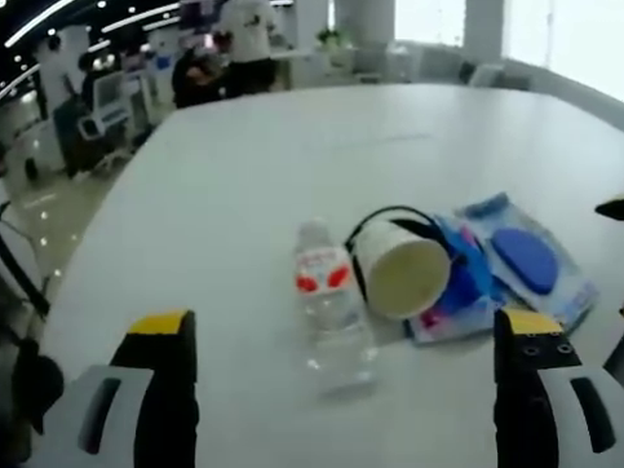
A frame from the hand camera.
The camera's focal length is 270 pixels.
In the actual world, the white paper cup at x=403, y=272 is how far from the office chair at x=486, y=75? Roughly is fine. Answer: 1566mm
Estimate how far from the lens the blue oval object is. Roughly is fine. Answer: 275mm
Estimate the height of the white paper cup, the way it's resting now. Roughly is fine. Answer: 89mm
